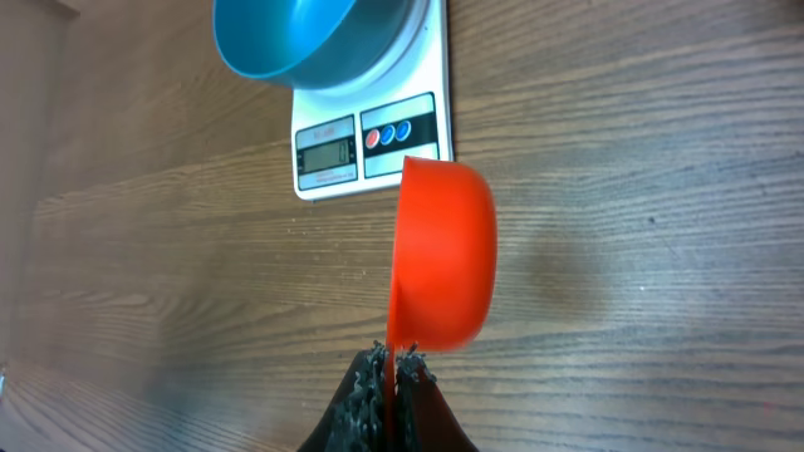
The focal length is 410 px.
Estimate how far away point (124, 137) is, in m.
0.606
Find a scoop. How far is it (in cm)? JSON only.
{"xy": [445, 242], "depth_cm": 10.4}
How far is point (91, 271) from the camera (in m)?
0.596
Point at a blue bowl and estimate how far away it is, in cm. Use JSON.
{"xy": [285, 52], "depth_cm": 35.4}
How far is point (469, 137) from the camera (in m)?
0.301
